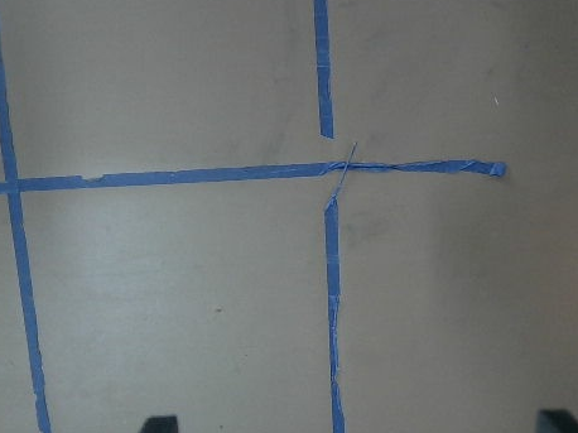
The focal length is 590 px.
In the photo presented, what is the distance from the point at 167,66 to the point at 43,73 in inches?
3.63

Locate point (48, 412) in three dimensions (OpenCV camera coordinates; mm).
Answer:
(-196, 160, 485)

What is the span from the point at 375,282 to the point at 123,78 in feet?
0.808

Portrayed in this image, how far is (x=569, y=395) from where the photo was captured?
1.544 ft

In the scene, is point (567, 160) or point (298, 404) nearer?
point (567, 160)

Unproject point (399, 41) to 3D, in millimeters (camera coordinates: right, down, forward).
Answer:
(81, -129, 429)

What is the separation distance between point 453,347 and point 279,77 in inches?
9.95

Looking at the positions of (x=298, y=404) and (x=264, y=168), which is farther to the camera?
(x=298, y=404)

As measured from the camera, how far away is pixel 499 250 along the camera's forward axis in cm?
45.2

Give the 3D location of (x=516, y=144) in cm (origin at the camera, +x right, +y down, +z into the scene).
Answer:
(17.3, -5.5, 43.9)

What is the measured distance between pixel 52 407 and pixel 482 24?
452 mm

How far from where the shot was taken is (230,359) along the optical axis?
1.553 feet

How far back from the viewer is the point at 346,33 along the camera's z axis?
1.409ft

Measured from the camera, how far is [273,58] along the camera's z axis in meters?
0.434

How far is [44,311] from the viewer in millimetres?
471

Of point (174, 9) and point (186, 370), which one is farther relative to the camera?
point (186, 370)

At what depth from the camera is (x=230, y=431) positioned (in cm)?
48.4

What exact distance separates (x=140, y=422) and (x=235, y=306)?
0.417 ft

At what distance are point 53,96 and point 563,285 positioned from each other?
1.372ft

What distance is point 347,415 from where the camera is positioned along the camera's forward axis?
47.8 centimetres

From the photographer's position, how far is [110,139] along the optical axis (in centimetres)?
44.7
